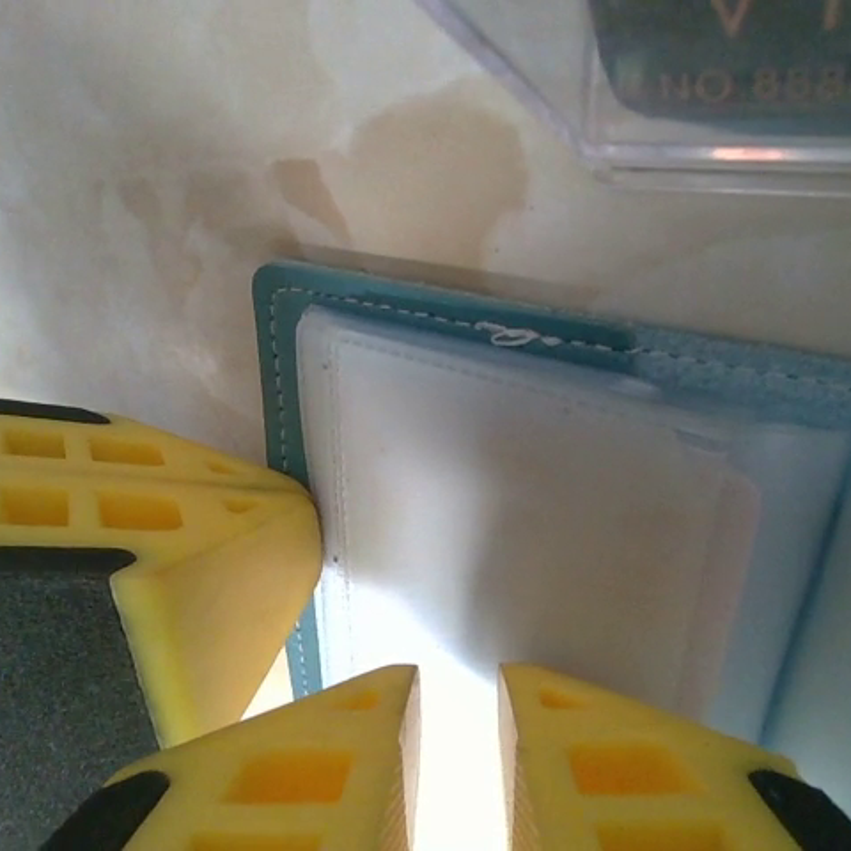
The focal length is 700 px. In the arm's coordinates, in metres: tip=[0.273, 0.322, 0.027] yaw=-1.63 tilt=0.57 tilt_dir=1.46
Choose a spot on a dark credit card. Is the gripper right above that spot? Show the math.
Dark credit card: at (793, 43)
Going straight down, the gripper lands at: (487, 665)
Error right in the image ~ 0.025 m
Error up in the image ~ 0.077 m
Image right, in the arm's axes = (cos(yaw), sin(yaw)) = (cos(-1.63), sin(-1.63)) = (-0.059, -0.998)
Image up, in the arm's axes = (-sin(yaw), cos(yaw)) = (0.998, -0.059)
Move = error right * image right + error up * image up = 0.025 * (-0.059, -0.998) + 0.077 * (0.998, -0.059) = (0.075, -0.029) m
Target = tip + move = (0.273, 0.322) + (0.075, -0.029) = (0.348, 0.293) m
Distance to move = sqrt(0.075**2 + (-0.029)**2) = 0.080 m
Lined up (within 0.02 m)? 0.080 >= 0.02, so no
